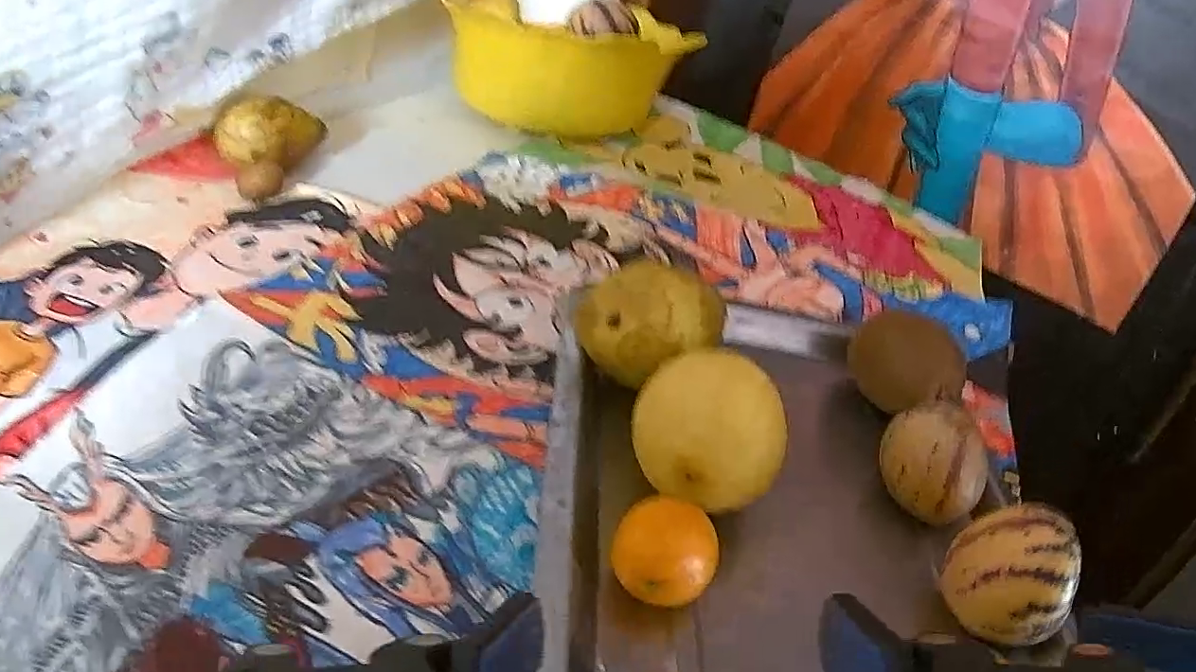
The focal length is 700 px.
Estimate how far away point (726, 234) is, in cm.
43.0
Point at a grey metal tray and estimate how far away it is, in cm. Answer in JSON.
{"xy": [830, 530], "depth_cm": 27.0}
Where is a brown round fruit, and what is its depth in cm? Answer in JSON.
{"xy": [903, 359], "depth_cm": 31.9}
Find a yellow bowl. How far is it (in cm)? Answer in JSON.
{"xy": [535, 77], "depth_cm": 45.6}
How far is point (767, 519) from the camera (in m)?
0.265
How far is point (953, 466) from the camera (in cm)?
26.5
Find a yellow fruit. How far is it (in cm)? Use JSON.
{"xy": [709, 418], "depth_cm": 23.0}
